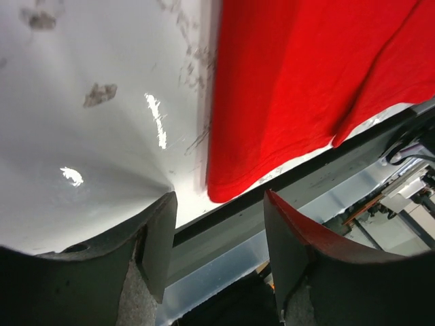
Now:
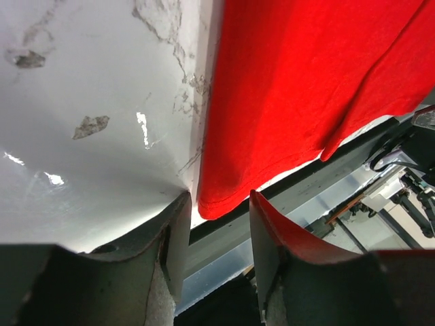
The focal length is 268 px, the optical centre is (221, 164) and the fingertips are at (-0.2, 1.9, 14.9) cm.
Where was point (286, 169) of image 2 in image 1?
[296, 155]
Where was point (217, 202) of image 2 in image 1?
[227, 184]
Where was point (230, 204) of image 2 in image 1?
[237, 188]
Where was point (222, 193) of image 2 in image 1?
[232, 175]
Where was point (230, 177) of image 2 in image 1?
[238, 158]
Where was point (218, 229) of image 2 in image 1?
[228, 218]
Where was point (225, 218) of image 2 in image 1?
[234, 207]
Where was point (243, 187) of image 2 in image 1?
[252, 170]
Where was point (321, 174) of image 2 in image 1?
[334, 166]
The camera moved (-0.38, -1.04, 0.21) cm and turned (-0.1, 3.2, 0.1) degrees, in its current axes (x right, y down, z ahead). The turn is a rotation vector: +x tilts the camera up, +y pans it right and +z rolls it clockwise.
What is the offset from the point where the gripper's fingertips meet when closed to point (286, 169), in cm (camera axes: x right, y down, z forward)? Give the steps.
Match in image 1: (296, 155)
Lens distortion: small
Corrected for the turn = (296, 155) rotated by (0.1, -3.2, -0.1) degrees = (280, 155)
Shift in y = 155 - 169 = -14 px
Pixels from centre = 155 - 164 = -9 px
Depth = (focal length · move down - pixels from centre · move ahead) / shift = (268 · (-1.04) - (-9) · 0.21) / (-14) = (-278.72 - (-1.89)) / (-14) = -276.83 / (-14) = 19.8 cm
Right of the camera = (x - centre x) · depth / focal length = (286 - 221) · 19.8 / 268 = 4.8 cm
Down from the camera = (y - centre y) · depth / focal length = (169 - 164) · 19.8 / 268 = 0.4 cm
From the fingertips = (right, down, depth) - fingertips = (4.8, 0.4, 19.8) - (-0.2, 1.9, 14.9) = (5.0, -1.5, 4.9) cm
Between the fingers? no
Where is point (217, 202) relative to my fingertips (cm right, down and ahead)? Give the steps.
Match in image 1: (227, 184)
Lens distortion: small
Corrected for the turn = (227, 184) rotated by (0.1, -3.2, -0.1) degrees = (212, 184)
Shift in y = 184 - 202 = -18 px
Pixels from centre = 184 - 164 = 20 px
Depth = (focal length · move down - pixels from centre · move ahead) / shift = (268 · (-1.04) - 20 · 0.21) / (-18) = (-278.72 - 4.2) / (-18) = -282.92 / (-18) = 15.7 cm
Right of the camera = (x - centre x) · depth / focal length = (217 - 221) · 15.7 / 268 = -0.2 cm
Down from the camera = (y - centre y) · depth / focal length = (202 - 164) · 15.7 / 268 = 2.2 cm
From the fingertips = (right, down, depth) - fingertips = (-0.2, 2.2, 15.7) - (-0.2, 1.9, 14.9) = (0.0, 0.3, 0.8) cm
Between the fingers? yes
